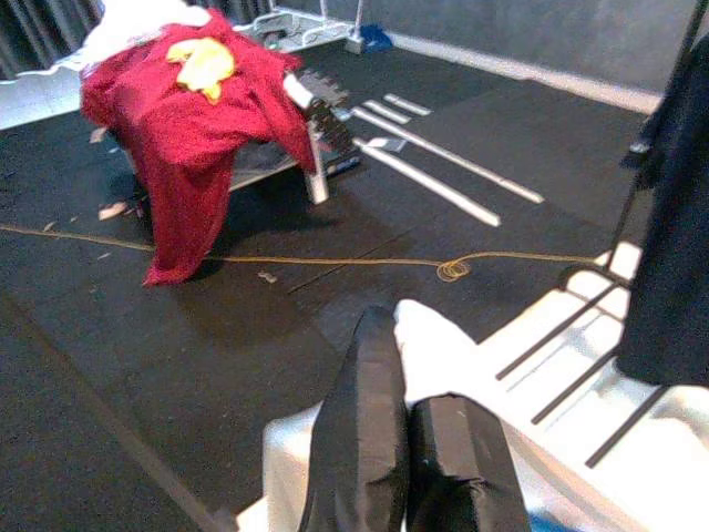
Along the camera's depth axis, how much farther is the spot at pixel column 132, row 95 than the spot at pixel column 650, row 353? -> roughly 34.8 cm
camera to the spot at pixel column 188, row 198 distance pls -> roughly 111.9 cm
Give me the direct distance from the spot at pixel column 458, row 462 to the spot at pixel column 101, row 61. -> roughly 169.6 cm
Depth reading at the spot at pixel column 458, row 462? -> roughly 6.1 cm
For this image, is the camera closer to the spot at pixel column 101, row 61 or not, when compared with the spot at pixel column 527, row 367? -> no
